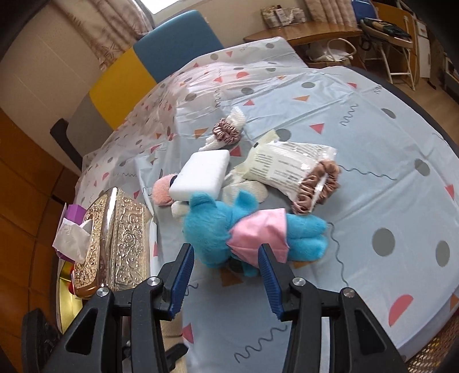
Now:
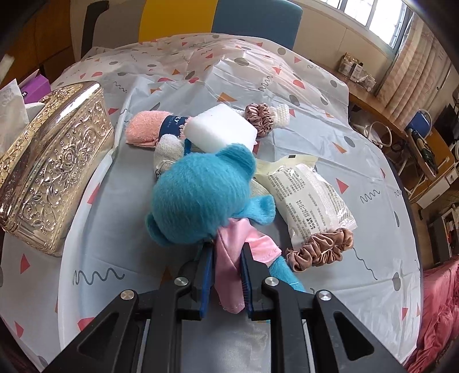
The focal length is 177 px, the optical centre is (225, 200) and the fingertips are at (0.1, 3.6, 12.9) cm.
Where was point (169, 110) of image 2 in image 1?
[170, 170]
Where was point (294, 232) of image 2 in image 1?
[286, 191]
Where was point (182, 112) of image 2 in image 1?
[179, 164]
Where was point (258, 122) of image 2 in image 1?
[225, 135]
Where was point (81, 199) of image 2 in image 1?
[149, 256]
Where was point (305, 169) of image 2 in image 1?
[267, 146]
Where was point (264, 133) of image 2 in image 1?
[236, 138]
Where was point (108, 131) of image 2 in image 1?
[142, 209]
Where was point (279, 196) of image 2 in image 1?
[262, 178]
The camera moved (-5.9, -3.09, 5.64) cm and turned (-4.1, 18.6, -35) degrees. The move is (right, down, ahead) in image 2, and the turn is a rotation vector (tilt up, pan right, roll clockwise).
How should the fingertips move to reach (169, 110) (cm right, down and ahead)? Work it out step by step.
Same point in image 1: (170, 170)
Lens distortion: too large to triangulate
Depth by eye ≈ 23.1 cm
Right of the camera ≈ -8.3 cm
Down from the camera ≈ -13.5 cm
From the fingertips = (right, down, depth) − fingertips = (-8.3, -13.5, 23.1) − (0.1, 3.6, 12.9) = (-8.4, -17.1, 10.2) cm
Is that point where the fingertips would close? no
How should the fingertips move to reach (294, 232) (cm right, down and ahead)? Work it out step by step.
Same point in image 1: (286, 191)
Lens distortion: small
With the camera's turn undone = (286, 191) rotated by (4.1, -18.6, 35) degrees = (228, 198)
Disparity in x = 228 − 294 = -66 px
Pixels from centre = 228 − 225 = 3 px
Depth = (focal length × move right − pixels from centre × move ahead) / disparity = (177 × (-5.9) − 3 × 5.64) / (-66) = (-1044.3 − 16.92) / (-66) = -1061.22 / (-66) = 16.1 cm
Right of the camera ≈ 6.7 cm
Down from the camera ≈ 3.1 cm
From the fingertips = (right, down, depth) − fingertips = (6.7, 3.1, 16.1) − (0.1, 3.6, 12.9) = (6.6, -0.5, 3.2) cm
Is that point where the fingertips would close? no
